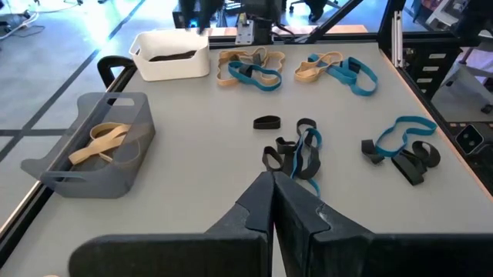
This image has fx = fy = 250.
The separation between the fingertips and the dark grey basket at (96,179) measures 14 inches.
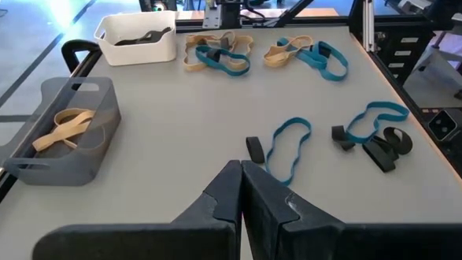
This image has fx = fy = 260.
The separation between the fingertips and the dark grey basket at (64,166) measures 14 inches.
